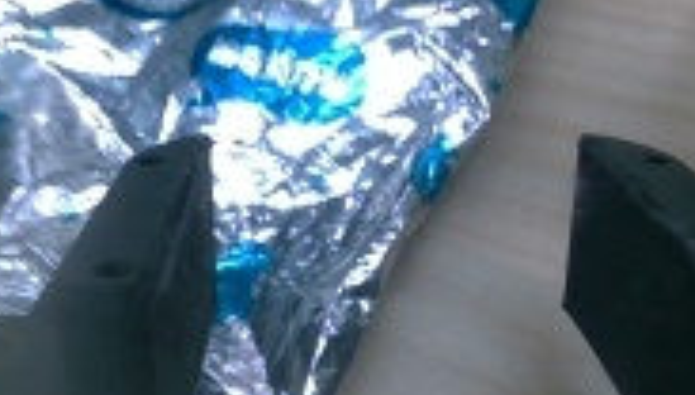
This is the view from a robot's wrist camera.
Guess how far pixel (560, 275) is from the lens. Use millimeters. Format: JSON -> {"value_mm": 130}
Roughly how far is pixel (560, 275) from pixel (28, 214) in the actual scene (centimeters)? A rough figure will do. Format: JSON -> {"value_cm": 8}
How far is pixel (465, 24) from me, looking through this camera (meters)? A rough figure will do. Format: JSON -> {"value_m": 0.13}
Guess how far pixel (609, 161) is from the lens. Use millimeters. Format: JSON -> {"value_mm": 91}
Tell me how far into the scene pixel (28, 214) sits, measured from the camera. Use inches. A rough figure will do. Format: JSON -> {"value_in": 5}
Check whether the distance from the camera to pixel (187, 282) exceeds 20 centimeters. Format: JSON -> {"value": false}
